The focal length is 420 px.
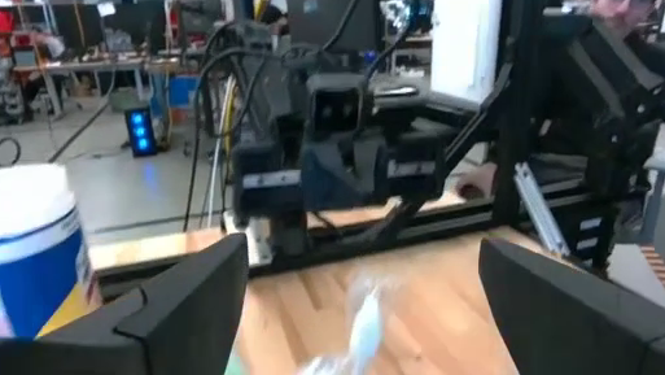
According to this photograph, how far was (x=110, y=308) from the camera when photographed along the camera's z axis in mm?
67

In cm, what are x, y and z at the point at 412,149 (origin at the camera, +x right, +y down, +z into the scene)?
(7.0, -3.3, 36.7)

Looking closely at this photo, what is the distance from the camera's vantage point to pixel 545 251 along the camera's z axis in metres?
0.654

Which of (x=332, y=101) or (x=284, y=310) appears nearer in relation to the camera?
(x=332, y=101)

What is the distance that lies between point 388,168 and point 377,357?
8.64 inches

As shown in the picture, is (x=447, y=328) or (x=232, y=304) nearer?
(x=232, y=304)

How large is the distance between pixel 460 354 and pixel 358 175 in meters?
0.239

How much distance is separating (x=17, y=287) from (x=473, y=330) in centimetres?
45.3

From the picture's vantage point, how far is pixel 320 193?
1.116 feet

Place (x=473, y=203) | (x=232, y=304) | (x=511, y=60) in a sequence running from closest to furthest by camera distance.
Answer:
(x=232, y=304) → (x=511, y=60) → (x=473, y=203)

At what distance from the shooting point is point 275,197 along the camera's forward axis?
0.363m

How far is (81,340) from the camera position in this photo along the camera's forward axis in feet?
0.185

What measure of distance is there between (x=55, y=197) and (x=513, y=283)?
40.4cm

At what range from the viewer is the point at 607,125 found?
30.75 inches

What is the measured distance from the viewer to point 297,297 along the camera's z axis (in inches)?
22.56

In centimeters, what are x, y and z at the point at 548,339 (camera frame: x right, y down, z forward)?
(4.1, 2.9, 8.0)

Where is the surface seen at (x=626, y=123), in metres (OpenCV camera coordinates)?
(0.534, -0.115, 0.761)

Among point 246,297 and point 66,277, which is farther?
point 246,297

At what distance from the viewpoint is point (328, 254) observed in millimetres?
648

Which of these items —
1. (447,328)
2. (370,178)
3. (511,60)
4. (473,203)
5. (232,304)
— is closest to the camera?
(232,304)

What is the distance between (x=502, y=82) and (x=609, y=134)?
12.23 inches

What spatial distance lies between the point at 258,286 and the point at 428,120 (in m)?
0.808

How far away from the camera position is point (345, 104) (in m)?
0.361
